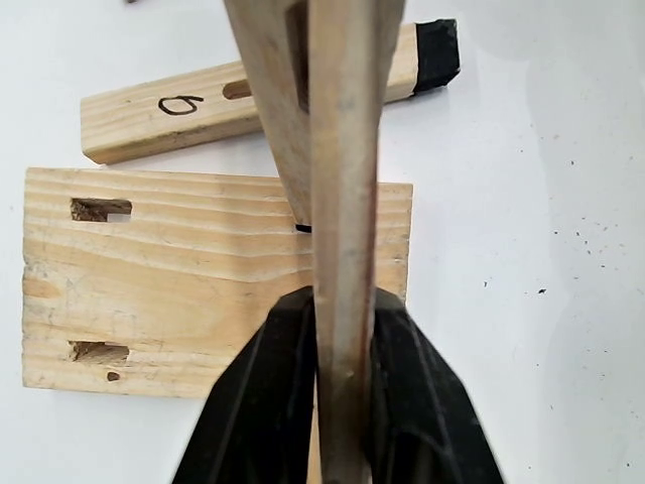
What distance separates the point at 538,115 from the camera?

~7.6 inches

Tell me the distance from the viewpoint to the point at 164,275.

~5.8 inches

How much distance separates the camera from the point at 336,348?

~2.5 inches

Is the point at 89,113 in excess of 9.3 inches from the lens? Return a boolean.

false

